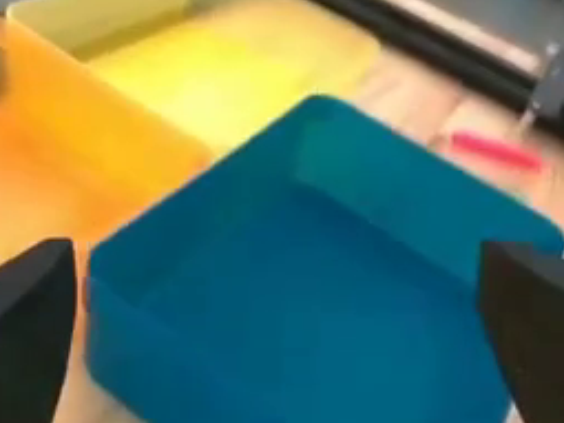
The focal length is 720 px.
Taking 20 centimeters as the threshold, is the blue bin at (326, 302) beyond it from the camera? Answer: yes
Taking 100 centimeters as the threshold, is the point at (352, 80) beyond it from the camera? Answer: no
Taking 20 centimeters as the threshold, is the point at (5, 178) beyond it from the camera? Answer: yes
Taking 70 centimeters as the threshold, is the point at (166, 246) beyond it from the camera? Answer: no
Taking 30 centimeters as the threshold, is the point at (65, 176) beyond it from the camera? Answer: yes
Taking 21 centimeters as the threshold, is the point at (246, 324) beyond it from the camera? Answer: yes
